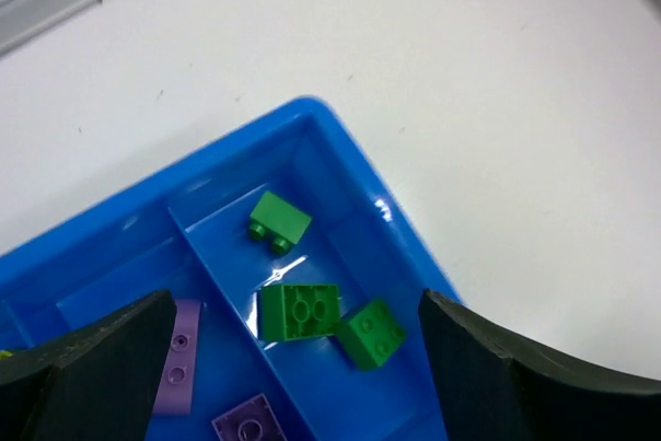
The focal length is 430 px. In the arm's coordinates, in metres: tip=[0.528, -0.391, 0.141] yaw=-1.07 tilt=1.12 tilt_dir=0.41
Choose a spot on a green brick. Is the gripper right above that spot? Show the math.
Green brick: pixel (294, 311)
Going straight down, the gripper lands at: (272, 320)
Error right in the picture ≈ 0.014 m
Error up in the picture ≈ 0.006 m
Picture right, in the arm's axes = (cos(yaw), sin(yaw)) = (cos(-1.07), sin(-1.07)) = (0.480, -0.877)
Picture up, in the arm's axes = (-sin(yaw), cos(yaw)) = (0.877, 0.480)
Move = error right × picture right + error up × picture up = 0.014 × (0.480, -0.877) + 0.006 × (0.877, 0.480) = (0.012, -0.009) m
Target = tip + move = (0.528, -0.391) + (0.012, -0.009) = (0.540, -0.400) m
Distance to move = √(0.012² + (-0.009)²) = 0.015 m
Lined up (within 0.02 m)? 0.015 < 0.02, so yes
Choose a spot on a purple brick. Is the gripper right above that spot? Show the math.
Purple brick: pixel (253, 440)
Going straight down, the gripper lands at: (272, 320)
Error right in the picture ≈ -0.010 m
Error up in the picture ≈ -0.063 m
Picture right, in the arm's axes = (cos(yaw), sin(yaw)) = (cos(-1.07), sin(-1.07)) = (0.480, -0.877)
Picture up, in the arm's axes = (-sin(yaw), cos(yaw)) = (0.877, 0.480)
Move = error right × picture right + error up × picture up = -0.010 × (0.480, -0.877) + (-0.063) × (0.877, 0.480) = (-0.060, -0.021) m
Target = tip + move = (0.528, -0.391) + (-0.060, -0.021) = (0.468, -0.412) m
Distance to move = √((-0.060)² + (-0.021)²) = 0.064 m
Lined up (within 0.02 m)? 0.064 ≥ 0.02, so no
